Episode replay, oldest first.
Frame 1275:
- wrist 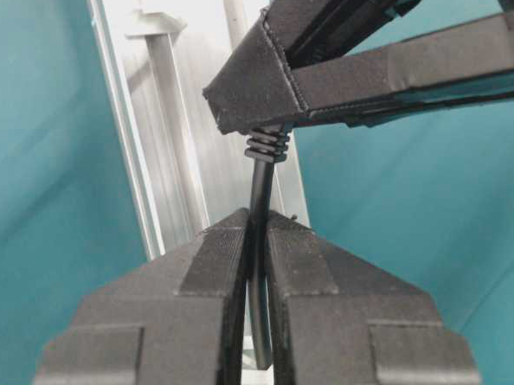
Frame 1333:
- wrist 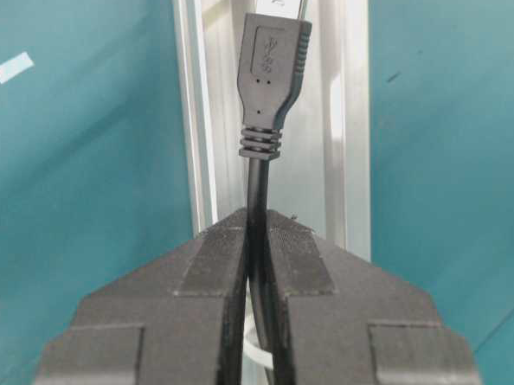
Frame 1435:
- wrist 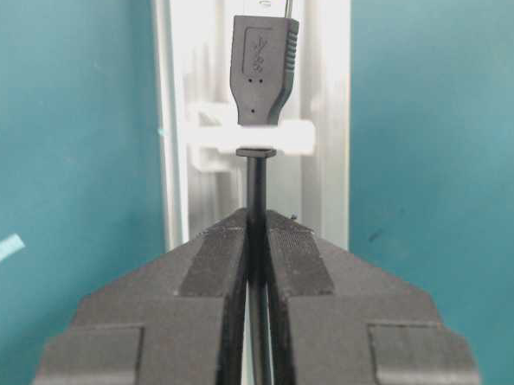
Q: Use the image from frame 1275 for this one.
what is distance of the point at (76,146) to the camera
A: I'd say 8.2 inches.
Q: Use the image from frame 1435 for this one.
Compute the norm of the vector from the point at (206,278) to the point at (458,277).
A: Roughly 7.4 inches in a straight line.
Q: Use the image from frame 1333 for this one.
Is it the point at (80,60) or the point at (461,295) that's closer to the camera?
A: Should be the point at (80,60).
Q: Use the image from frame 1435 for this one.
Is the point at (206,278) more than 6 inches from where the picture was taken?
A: No.
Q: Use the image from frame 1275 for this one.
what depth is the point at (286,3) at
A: It's roughly 4.3 inches from the lens.
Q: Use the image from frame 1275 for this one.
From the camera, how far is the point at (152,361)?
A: Maybe 2.8 inches.
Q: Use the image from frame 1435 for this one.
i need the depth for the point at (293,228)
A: 5.5 inches from the camera.
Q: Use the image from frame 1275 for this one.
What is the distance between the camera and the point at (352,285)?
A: Estimated at 3.6 inches.
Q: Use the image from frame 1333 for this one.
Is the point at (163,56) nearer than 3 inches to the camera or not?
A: No.
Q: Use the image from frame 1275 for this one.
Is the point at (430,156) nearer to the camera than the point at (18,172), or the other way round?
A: That's the point at (18,172).
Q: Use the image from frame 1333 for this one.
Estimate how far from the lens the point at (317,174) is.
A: 7.9 inches, roughly.
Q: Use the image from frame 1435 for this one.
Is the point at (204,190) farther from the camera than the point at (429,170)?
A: No.
